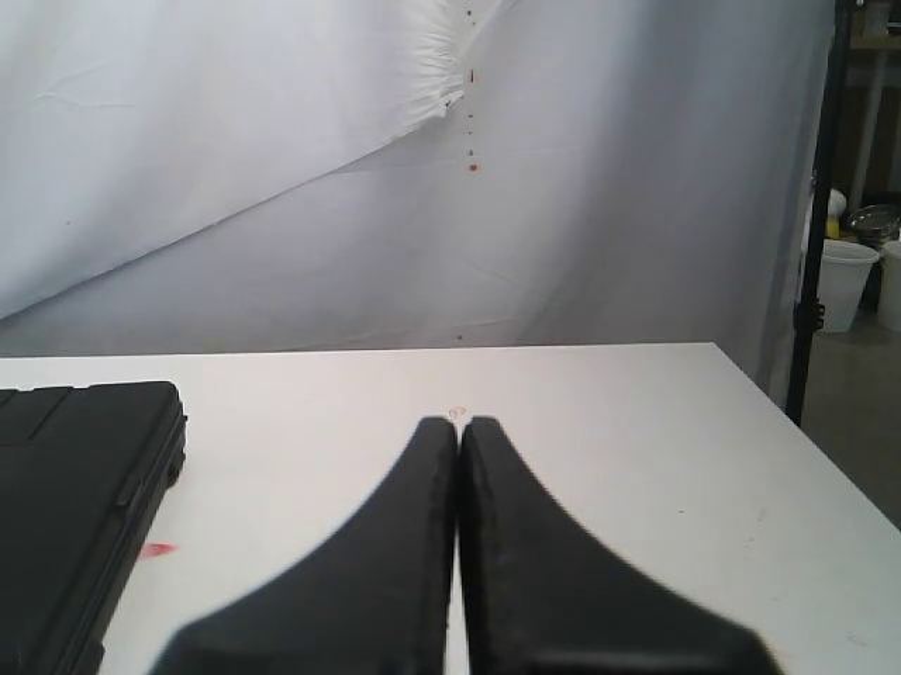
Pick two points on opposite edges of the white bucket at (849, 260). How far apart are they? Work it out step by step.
Actual span ~ 35.4 cm
Opposite edges: (841, 331), (852, 243)
Span in the image = sqrt((852 - 841)**2 + (331 - 243)**2) = 89 px
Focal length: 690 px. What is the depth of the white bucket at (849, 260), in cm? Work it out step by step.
Depth = focal length * actual span / span in the image = 690 * 35.4 / 89 = 274.4 cm
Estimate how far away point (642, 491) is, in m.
0.510
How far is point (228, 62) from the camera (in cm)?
89.7
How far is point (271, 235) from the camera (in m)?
0.996
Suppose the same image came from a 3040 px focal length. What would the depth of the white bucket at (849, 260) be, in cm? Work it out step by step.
Depth = focal length * actual span / span in the image = 3040 * 35.4 / 89 = 1209.2 cm
